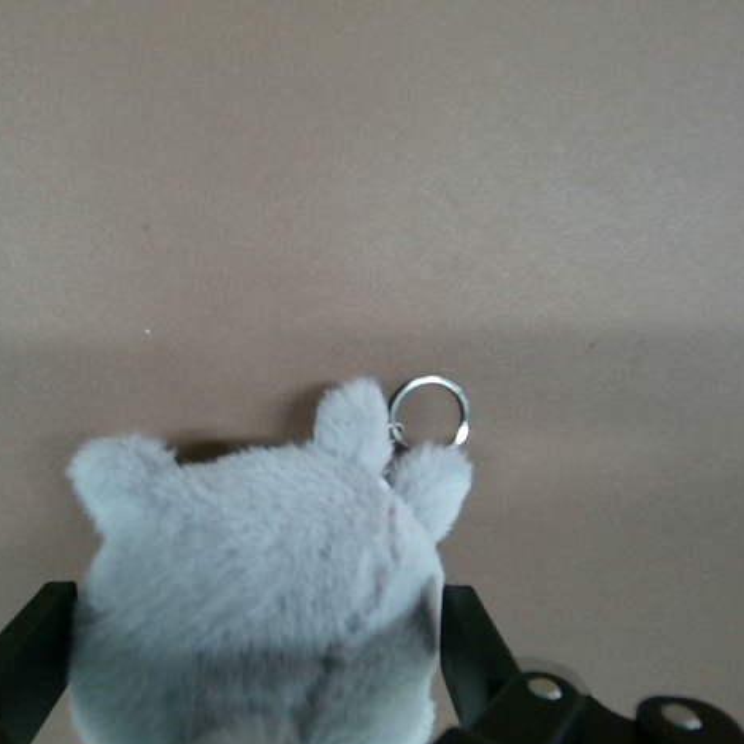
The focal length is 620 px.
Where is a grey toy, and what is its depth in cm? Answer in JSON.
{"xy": [262, 589], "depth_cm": 12.7}
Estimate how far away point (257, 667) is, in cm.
12.2
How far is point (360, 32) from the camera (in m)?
0.167
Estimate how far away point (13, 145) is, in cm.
16.3
